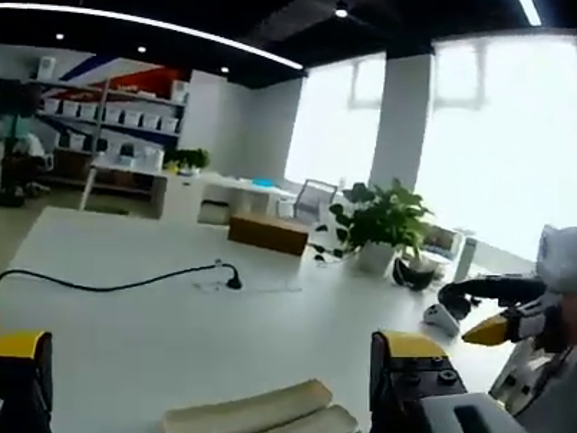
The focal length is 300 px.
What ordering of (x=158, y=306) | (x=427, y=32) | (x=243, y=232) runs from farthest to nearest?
1. (x=427, y=32)
2. (x=243, y=232)
3. (x=158, y=306)

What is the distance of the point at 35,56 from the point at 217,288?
6.071m

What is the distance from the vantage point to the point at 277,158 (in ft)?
16.480

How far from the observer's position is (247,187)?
3531 mm

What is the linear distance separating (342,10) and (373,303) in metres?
2.797

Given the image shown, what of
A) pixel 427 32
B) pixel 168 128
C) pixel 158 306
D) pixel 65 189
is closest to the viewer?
pixel 158 306

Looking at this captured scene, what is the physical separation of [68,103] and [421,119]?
17.550 feet

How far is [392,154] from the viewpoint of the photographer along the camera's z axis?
9.878ft

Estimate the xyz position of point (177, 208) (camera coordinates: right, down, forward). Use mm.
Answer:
(-1126, -75, 2935)

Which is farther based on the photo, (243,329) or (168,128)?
(168,128)

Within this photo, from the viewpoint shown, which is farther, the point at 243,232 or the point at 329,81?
the point at 329,81

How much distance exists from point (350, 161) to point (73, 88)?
485.1 cm

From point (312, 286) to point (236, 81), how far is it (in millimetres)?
5820

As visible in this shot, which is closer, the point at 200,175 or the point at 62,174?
the point at 200,175

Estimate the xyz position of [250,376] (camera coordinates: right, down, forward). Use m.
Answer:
(-0.047, 0.249, 0.423)

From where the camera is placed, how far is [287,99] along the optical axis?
4.997 m

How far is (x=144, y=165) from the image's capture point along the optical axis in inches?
117.47

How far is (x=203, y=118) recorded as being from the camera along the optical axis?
5374 millimetres

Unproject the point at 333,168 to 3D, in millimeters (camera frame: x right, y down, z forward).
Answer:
(607, -620, 3950)

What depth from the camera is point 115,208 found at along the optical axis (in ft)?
11.722

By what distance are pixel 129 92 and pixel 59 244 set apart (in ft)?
16.482

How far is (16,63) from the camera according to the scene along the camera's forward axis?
331.6cm

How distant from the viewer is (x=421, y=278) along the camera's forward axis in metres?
1.083
